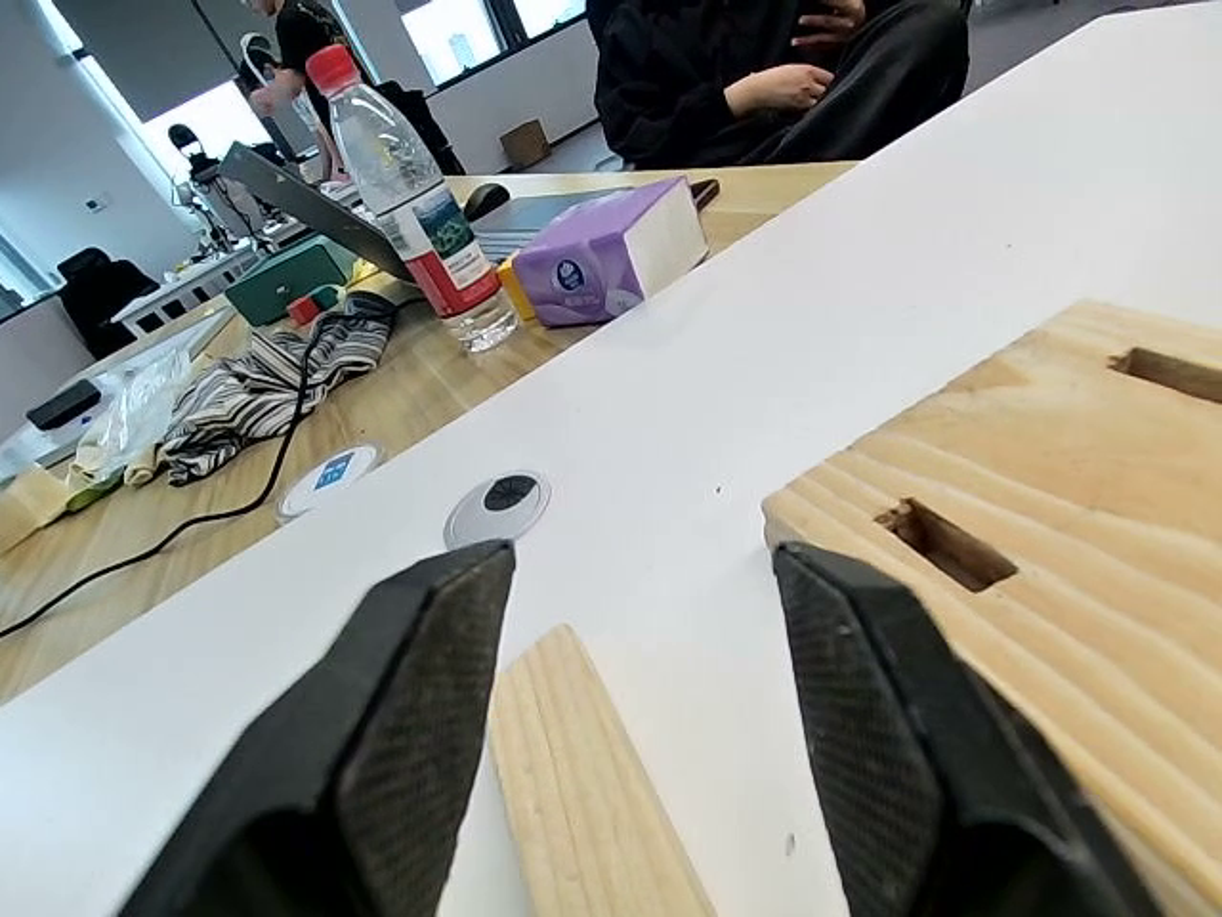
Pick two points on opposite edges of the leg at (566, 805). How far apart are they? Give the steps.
Real span: about 3.8 cm
Edges: (513, 832), (645, 768)
Apparent span = sqrt((645 - 513)^2 + (832 - 768)^2) = 147 px
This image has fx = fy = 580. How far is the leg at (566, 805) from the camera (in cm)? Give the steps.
Distance = focal length * real span / apparent span = 580 * 3.8 / 147 = 15.0 cm
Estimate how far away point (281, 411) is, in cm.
53.4
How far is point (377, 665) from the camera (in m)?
0.062
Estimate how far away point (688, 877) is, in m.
0.128
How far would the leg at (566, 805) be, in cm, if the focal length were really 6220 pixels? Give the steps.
Distance = focal length * real span / apparent span = 6220 * 3.8 / 147 = 160.8 cm
